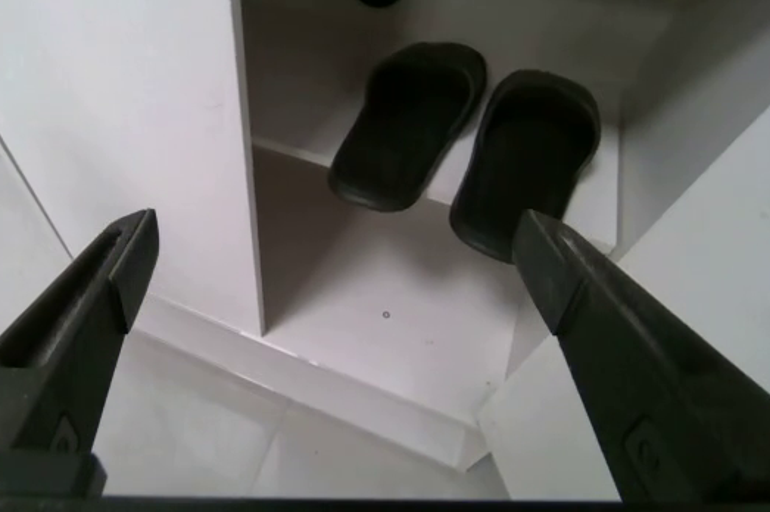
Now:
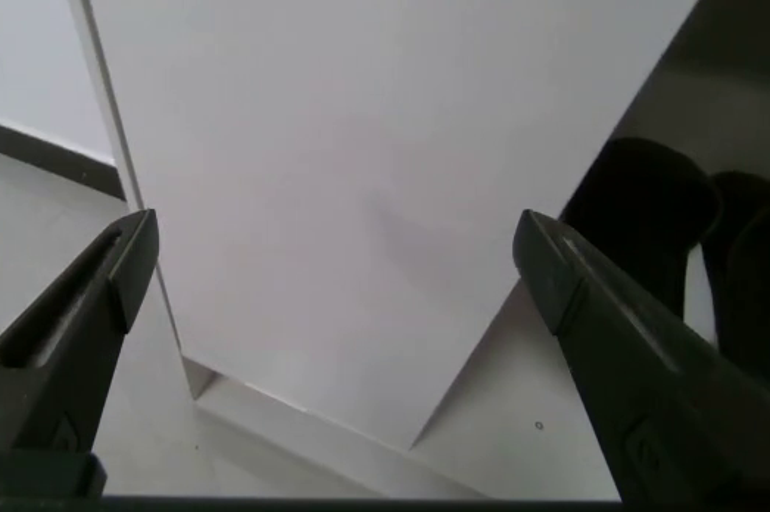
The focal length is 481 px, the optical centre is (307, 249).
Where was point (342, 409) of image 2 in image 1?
[203, 300]
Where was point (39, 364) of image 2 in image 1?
on the gripper
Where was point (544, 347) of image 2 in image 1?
[406, 251]
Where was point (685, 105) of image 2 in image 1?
[492, 6]
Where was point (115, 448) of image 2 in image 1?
hidden
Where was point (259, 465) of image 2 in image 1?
[163, 366]
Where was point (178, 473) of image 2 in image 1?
hidden
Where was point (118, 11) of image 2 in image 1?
out of view
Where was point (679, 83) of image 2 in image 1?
out of view
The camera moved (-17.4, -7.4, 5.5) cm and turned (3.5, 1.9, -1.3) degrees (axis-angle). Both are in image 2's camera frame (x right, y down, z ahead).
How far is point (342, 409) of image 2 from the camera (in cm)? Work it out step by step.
In image 1: (203, 300)
Lens distortion: small
Corrected for the turn = (203, 300) rotated by (-3.5, -1.9, 1.3) degrees = (184, 328)
Disparity in x = 184 − 342 = -158 px
Pixels from centre = 184 − 307 = -123 px
Depth = (focal length × move right − pixels from centre × move ahead) ÷ disparity = (481 × (-17.4) − (-123) × 5.5) ÷ (-158) = (-8369.4 − (-676.5)) ÷ (-158) = -7692.9 ÷ (-158) = 48.7 cm
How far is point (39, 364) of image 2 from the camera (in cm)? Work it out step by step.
In image 1: it moves with the camera, so can't triangulate
Estimated depth ≈ 8.2 cm
